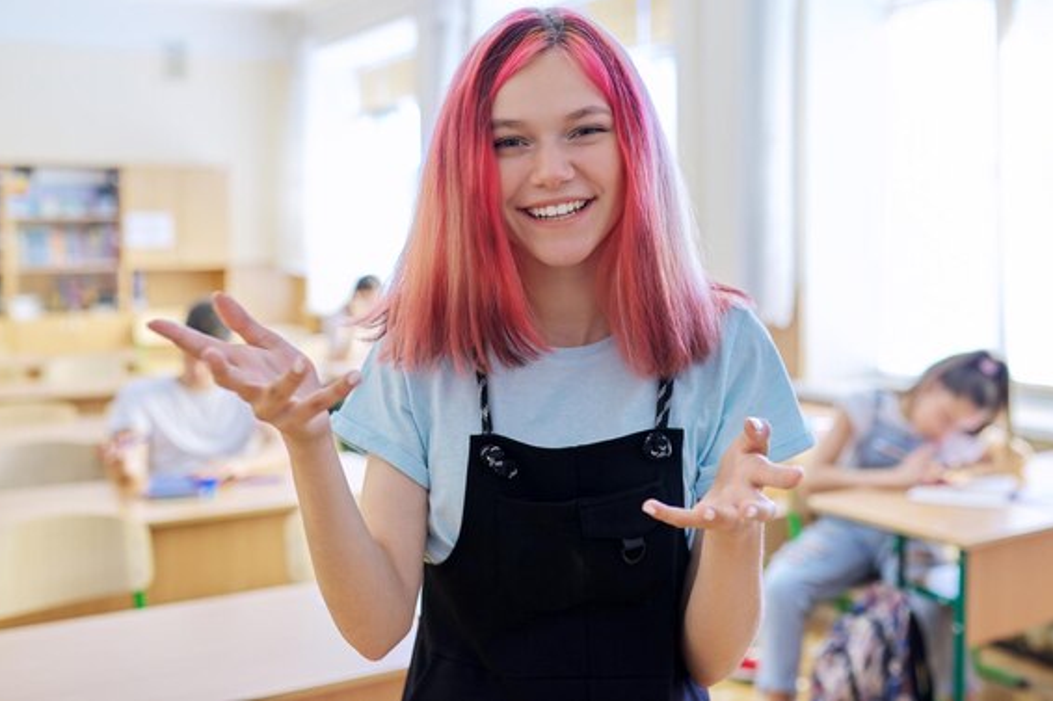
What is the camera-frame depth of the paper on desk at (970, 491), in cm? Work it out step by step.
Edges: (908, 491), (1019, 491)
Real size parallel to the image plane ≈ 30.8 cm
Size in the image = 1019 - 908 = 111 px
Focal length ≈ 1180 px
Depth = focal length · real size / size in the image = 1180 · 30.8 / 111 = 327.4 cm
